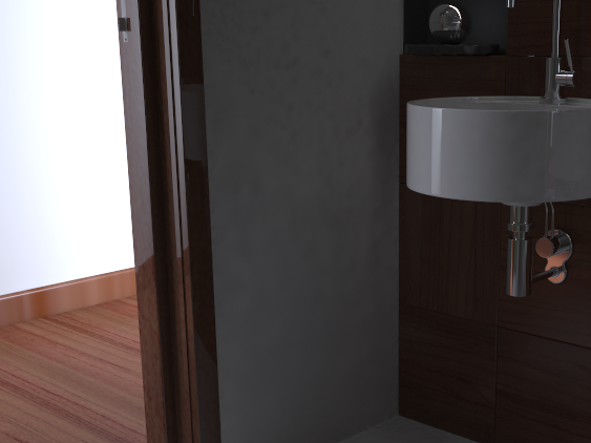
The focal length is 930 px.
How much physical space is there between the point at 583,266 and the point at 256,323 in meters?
0.73

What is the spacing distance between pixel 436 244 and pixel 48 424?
3.71 feet

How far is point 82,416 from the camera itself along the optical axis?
8.36 ft

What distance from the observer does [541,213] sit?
207 centimetres

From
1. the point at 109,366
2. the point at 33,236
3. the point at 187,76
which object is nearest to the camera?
the point at 187,76

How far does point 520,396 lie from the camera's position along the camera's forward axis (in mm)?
2181

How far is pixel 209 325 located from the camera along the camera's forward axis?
199cm

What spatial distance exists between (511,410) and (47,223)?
6.44 feet

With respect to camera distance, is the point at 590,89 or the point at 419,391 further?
the point at 419,391

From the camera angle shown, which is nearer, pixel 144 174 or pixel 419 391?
pixel 144 174

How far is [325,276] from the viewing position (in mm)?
2220

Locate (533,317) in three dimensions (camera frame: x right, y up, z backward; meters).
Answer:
(0.55, -0.22, -2.12)

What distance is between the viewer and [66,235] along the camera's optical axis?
3539 millimetres

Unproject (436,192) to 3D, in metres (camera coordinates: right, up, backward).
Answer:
(0.27, 0.05, -1.76)

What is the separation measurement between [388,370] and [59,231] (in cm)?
159

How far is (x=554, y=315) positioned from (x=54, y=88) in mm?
2102

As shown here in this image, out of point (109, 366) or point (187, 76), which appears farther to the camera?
point (109, 366)

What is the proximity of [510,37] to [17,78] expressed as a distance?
75.6 inches

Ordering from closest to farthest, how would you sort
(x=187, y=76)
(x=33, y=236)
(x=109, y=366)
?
(x=187, y=76) < (x=109, y=366) < (x=33, y=236)

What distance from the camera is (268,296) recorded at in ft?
6.88

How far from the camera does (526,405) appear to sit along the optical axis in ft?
7.12

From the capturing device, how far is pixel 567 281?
2040 millimetres

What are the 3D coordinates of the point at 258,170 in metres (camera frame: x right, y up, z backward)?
(-0.08, 0.11, -2.03)
